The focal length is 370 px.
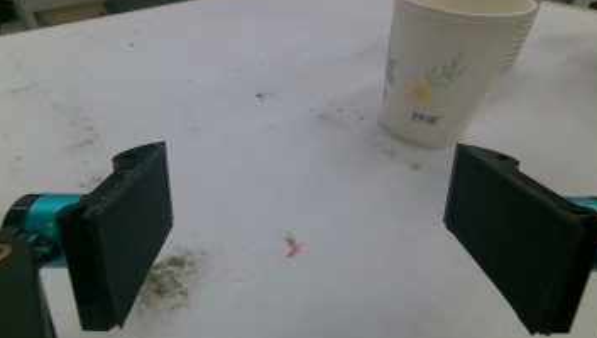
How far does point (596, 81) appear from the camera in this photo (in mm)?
326

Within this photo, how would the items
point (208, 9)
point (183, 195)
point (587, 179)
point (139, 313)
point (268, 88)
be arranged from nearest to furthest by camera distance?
point (139, 313) → point (183, 195) → point (587, 179) → point (268, 88) → point (208, 9)

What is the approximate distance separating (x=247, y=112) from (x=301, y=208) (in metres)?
0.097

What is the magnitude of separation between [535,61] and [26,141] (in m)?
0.422

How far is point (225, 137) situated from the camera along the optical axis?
223 mm

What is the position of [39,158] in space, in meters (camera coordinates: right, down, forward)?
(-0.145, -0.006, 0.195)

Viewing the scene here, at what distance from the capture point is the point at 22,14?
126.5 centimetres

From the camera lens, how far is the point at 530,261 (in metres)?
0.073

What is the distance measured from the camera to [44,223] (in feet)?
0.232

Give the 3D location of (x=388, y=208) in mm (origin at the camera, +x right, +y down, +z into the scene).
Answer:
(44, 19, 184)

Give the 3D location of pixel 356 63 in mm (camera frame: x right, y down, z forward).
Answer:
(51, -94, 328)

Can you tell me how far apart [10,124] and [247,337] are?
0.207m

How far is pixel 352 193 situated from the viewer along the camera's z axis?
191mm

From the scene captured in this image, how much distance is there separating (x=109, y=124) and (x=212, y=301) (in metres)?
0.149

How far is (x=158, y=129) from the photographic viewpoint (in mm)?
225

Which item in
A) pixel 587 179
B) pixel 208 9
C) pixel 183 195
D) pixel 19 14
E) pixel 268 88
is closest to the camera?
pixel 183 195

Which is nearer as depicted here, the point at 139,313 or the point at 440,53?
the point at 139,313

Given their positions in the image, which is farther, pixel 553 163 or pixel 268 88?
pixel 268 88

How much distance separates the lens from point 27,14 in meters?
1.271

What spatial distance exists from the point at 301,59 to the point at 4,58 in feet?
0.845

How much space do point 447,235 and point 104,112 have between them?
219 mm

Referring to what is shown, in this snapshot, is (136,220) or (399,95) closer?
(136,220)

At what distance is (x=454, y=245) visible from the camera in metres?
0.168
